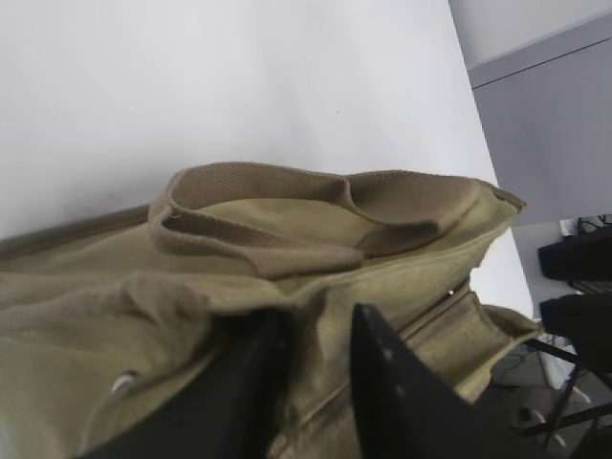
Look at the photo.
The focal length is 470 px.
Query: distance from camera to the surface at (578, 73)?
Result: 40.2 in
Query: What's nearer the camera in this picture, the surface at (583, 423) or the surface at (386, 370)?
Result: The surface at (386, 370)
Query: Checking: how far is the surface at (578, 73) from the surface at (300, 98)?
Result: 33.4 in
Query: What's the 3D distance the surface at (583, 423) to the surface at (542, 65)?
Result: 48.3 in
